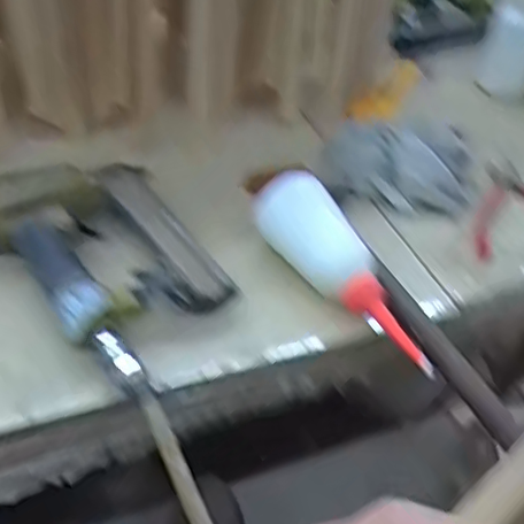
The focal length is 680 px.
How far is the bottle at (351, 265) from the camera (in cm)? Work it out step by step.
Opposite edges: (281, 171), (432, 378)
Actual size ≈ 19.8 cm
Apparent size = √((432 - 281)² + (378 - 171)²) = 256 px
Distance from the camera = focal length × actual size / apparent size = 680 × 19.8 / 256 = 52.6 cm
